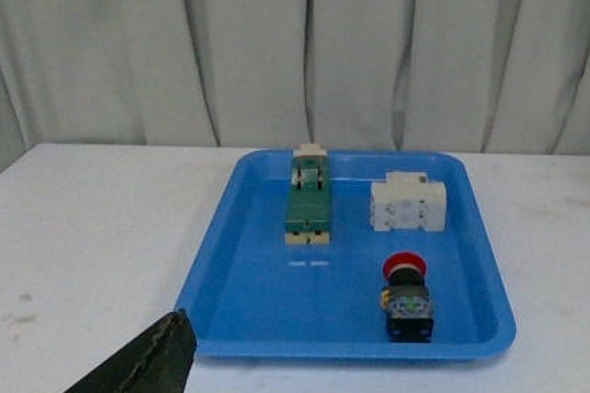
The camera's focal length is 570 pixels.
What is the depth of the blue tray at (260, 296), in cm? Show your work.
Actual size ≈ 25.7 cm
Edge pixels: (198, 252), (493, 258)
Size in pixels = √((493 − 198)² + (258 − 252)²) = 295 px
Depth = focal length × actual size / size in pixels = 570 × 25.7 / 295 = 49.7 cm
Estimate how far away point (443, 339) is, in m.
0.45
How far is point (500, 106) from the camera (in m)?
0.70
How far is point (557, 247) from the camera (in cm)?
57.1
